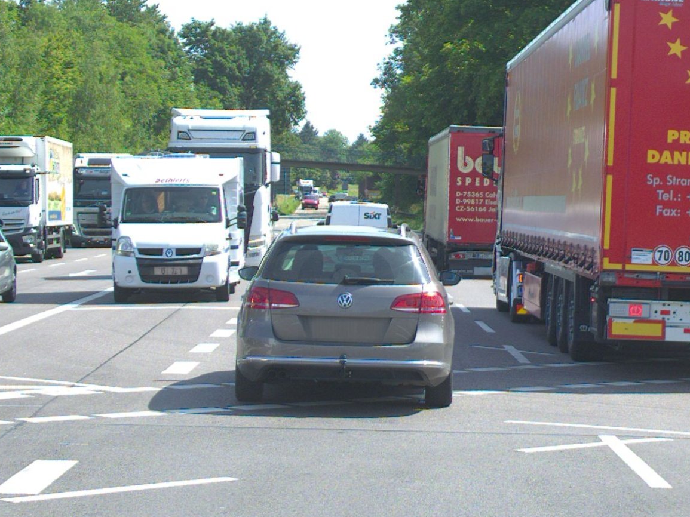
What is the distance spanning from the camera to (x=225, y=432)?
14199mm

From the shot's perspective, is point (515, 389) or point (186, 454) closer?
point (186, 454)

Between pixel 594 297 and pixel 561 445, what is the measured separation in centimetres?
852

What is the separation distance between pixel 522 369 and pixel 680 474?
27.6 ft

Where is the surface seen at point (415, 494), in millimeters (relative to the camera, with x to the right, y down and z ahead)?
(392, 1299, 11355)

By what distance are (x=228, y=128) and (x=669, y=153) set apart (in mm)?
29992

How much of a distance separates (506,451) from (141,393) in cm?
455

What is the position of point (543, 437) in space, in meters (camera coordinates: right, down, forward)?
(1.43, 1.28, 14.69)

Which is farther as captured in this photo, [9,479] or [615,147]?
[615,147]

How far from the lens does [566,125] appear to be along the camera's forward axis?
84.0ft

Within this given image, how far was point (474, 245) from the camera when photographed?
53728 millimetres

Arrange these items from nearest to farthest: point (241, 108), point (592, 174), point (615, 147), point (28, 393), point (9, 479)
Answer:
1. point (9, 479)
2. point (28, 393)
3. point (615, 147)
4. point (592, 174)
5. point (241, 108)

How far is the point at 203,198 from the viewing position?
134ft

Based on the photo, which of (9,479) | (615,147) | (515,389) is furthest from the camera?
(615,147)

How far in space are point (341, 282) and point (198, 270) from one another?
19592mm

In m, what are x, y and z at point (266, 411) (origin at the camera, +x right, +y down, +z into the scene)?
(-0.61, 1.17, 15.85)

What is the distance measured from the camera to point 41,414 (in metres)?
15.1

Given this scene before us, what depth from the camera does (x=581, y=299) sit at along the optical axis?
23739 millimetres

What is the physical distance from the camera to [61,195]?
65.1 metres

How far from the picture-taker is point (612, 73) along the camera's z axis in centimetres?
2072

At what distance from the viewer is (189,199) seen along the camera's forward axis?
133 feet

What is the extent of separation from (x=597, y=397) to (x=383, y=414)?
2.80 meters

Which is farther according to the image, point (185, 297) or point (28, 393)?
point (185, 297)
